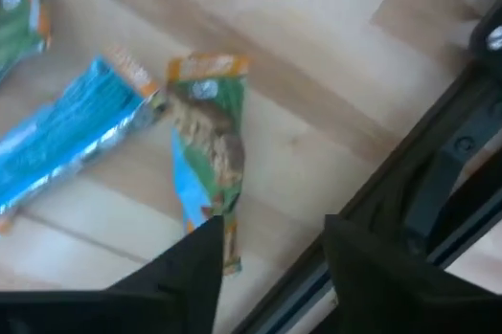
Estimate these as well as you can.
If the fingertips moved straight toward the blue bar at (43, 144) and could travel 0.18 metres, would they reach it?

yep

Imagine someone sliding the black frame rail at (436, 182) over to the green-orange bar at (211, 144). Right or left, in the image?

left

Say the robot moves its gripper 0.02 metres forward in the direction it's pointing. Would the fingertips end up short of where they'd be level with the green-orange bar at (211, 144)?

yep

